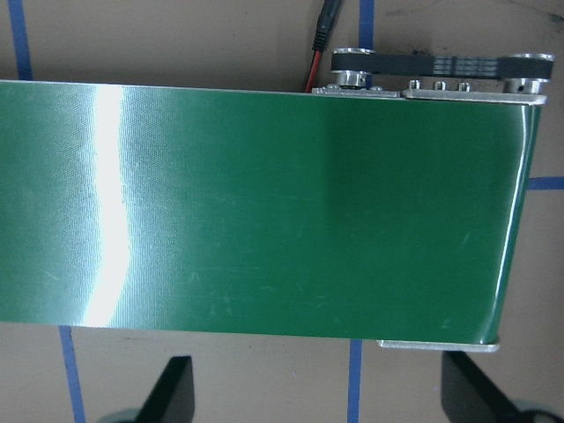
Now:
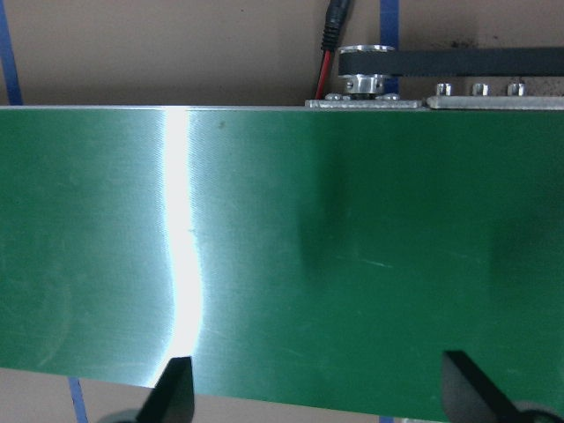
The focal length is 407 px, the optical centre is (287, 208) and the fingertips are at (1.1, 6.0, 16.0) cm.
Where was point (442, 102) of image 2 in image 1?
[415, 94]
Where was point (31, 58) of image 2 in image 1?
[45, 41]
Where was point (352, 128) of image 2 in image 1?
[349, 111]
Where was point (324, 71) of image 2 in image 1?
[314, 67]
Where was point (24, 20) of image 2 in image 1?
[40, 6]
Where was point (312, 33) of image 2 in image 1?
[304, 35]
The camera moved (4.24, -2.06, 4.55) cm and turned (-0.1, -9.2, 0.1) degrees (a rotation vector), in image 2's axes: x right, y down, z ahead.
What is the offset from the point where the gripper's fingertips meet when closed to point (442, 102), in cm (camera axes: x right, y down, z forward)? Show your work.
Same point in image 1: (415, 94)
Lens distortion: small
Corrected for the turn = (415, 94) rotated by (0.1, 9.2, -0.1) degrees = (491, 85)
Parallax in x = 491 - 442 = 49 px
Pixels from centre = 491 - 287 = 204 px
Depth = (focal length * move right - pixels from centre * move ahead) / parallax = (407 * 4.24 - 204 * 4.55) / 49 = (1725.68 - 928.2) / 49 = 797.48 / 49 = 16.3 cm
Right of the camera = (x - centre x) * depth / focal length = (442 - 287) * 16.3 / 407 = 6.2 cm
Down from the camera = (y - centre y) * depth / focal length = (102 - 208) * 16.3 / 407 = -4.2 cm
From the fingertips = (right, down, depth) - fingertips = (6.2, -4.2, 16.3) - (1.1, 6.0, 16.0) = (5.1, -10.2, 0.3) cm
Between the fingers? no
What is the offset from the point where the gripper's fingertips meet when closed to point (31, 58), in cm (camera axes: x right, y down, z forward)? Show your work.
Same point in image 1: (45, 41)
Lens distortion: small
Corrected for the turn = (45, 41) rotated by (0.1, 9.2, -0.1) degrees = (126, 53)
Parallax in x = 126 - 31 = 95 px
Pixels from centre = 126 - 287 = -161 px
Depth = (focal length * move right - pixels from centre * move ahead) / parallax = (407 * 4.24 - (-161) * 4.55) / 95 = (1725.68 - (-732.55)) / 95 = 2458.23 / 95 = 25.9 cm
Right of the camera = (x - centre x) * depth / focal length = (31 - 287) * 25.9 / 407 = -16.3 cm
Down from the camera = (y - centre y) * depth / focal length = (58 - 208) * 25.9 / 407 = -9.5 cm
From the fingertips = (right, down, depth) - fingertips = (-16.3, -9.5, 25.9) - (1.1, 6.0, 16.0) = (-17.4, -15.5, 9.9) cm
Between the fingers? no
